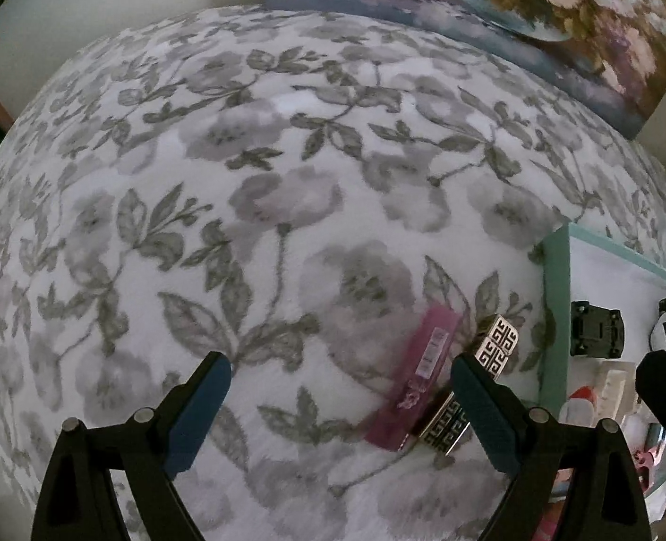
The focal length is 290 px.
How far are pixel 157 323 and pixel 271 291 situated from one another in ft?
0.239

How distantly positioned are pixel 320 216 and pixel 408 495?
171 millimetres

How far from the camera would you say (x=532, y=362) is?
0.146 meters

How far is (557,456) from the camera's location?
1.81 inches

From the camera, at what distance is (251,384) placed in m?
0.140

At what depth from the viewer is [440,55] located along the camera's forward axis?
23.5cm

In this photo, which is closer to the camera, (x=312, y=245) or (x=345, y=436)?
(x=345, y=436)

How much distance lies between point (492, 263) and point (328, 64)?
0.718ft

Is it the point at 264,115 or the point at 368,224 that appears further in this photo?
the point at 264,115

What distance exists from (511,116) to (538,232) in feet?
0.415

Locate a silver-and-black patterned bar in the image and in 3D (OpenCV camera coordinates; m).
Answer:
[496,340], at (0.088, 0.037, 0.135)

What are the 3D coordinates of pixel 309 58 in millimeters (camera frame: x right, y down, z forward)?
(-24, -201, 221)

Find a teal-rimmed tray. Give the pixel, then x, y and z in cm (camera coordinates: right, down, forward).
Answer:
(555, 309), at (13.9, 2.4, 14.2)

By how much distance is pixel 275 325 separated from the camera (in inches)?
5.89

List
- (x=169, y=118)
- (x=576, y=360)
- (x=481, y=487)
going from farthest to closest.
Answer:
(x=169, y=118) > (x=576, y=360) > (x=481, y=487)

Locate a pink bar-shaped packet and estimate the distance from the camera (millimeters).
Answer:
(418, 383), 132 millimeters

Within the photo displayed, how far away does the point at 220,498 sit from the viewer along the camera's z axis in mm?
117

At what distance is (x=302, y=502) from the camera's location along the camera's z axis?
0.119m

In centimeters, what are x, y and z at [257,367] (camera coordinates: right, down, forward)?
(-4.0, 5.1, 14.2)

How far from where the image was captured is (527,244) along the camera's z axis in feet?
0.556
